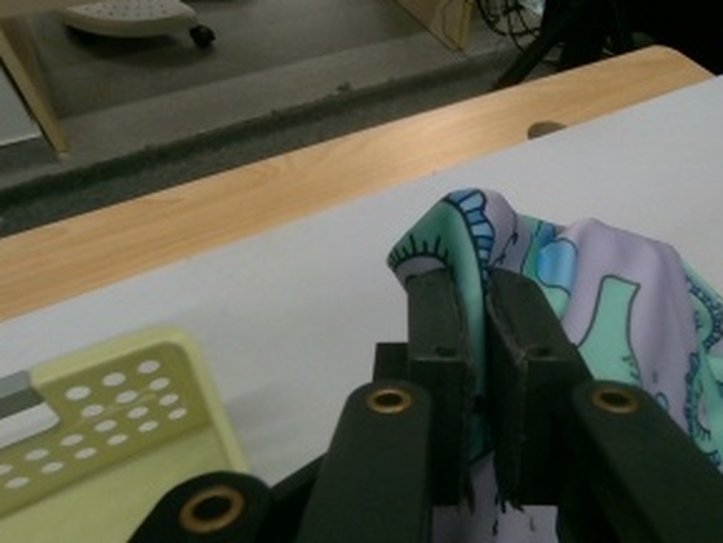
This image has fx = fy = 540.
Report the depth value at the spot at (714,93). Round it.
0.52 m

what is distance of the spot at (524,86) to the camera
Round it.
0.56 m

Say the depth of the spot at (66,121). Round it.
1.45 m

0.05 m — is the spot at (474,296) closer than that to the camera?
No

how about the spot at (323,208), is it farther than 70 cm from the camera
No

